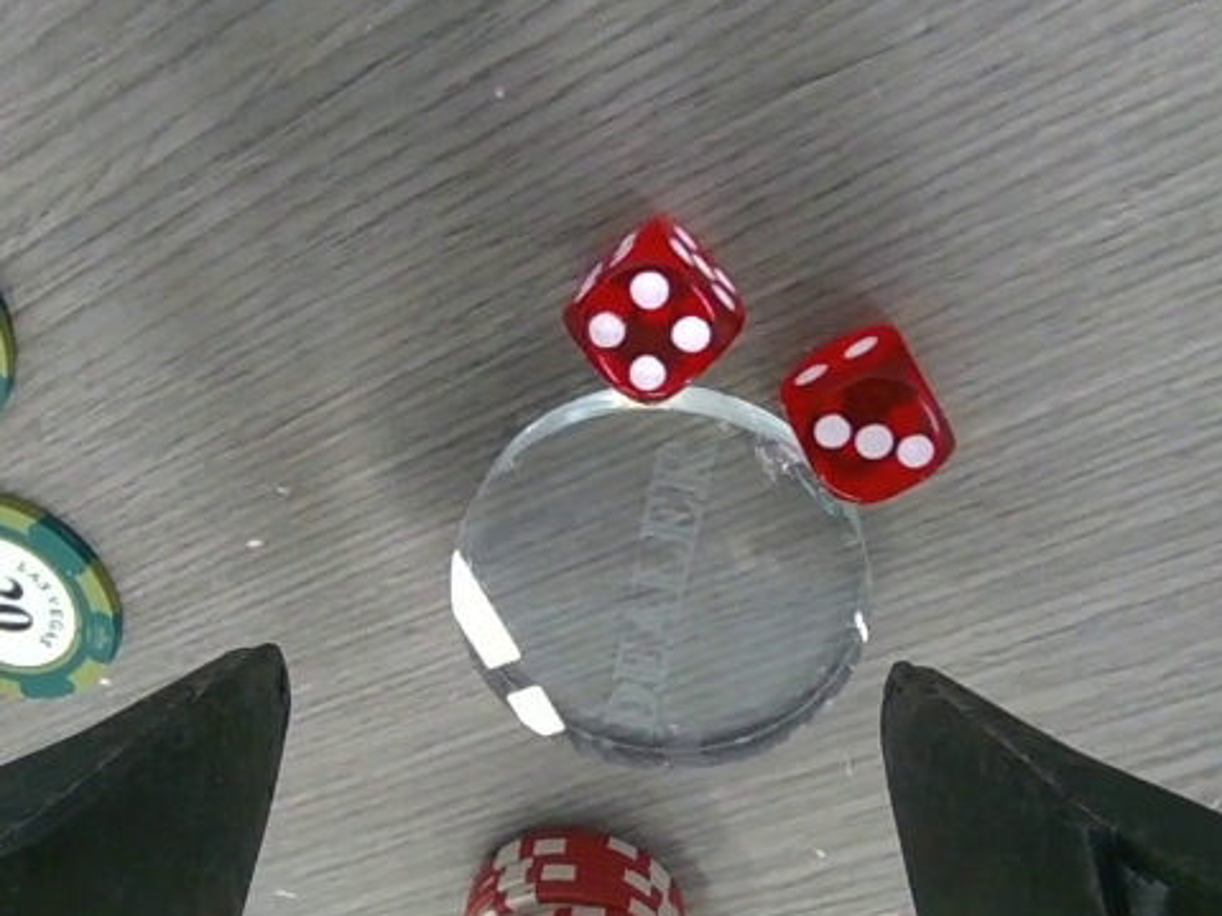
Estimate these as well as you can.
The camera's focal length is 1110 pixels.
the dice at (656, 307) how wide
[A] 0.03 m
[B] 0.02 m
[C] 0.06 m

B

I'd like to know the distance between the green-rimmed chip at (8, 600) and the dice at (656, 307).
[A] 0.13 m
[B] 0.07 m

A

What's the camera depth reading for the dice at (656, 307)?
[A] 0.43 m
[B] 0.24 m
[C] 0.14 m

C

